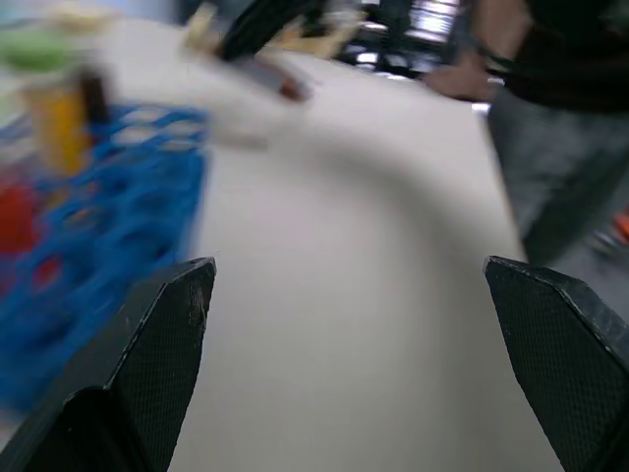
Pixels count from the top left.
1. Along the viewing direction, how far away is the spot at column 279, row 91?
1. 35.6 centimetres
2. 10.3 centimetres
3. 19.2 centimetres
1. 35.6 centimetres
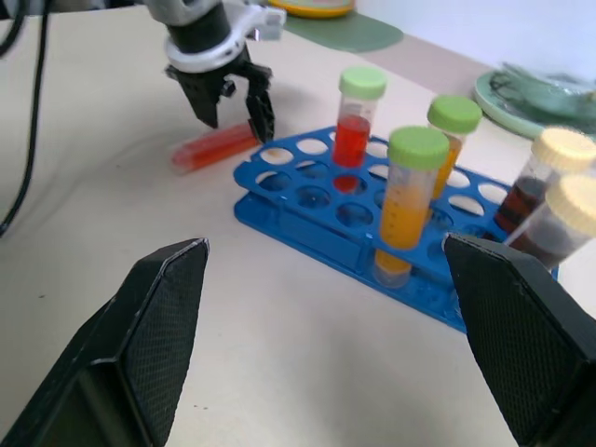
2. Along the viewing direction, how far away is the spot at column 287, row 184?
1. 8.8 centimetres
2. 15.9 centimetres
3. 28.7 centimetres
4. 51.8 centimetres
3. 28.7 centimetres
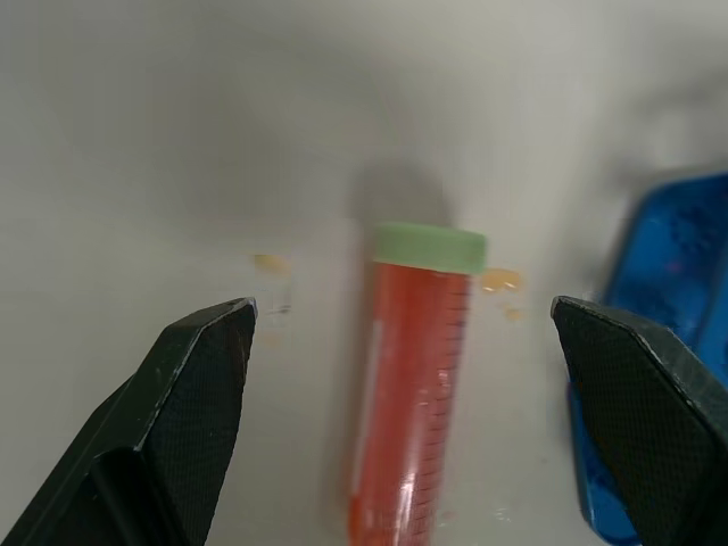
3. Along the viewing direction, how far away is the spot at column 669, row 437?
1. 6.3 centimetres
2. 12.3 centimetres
1. 6.3 centimetres
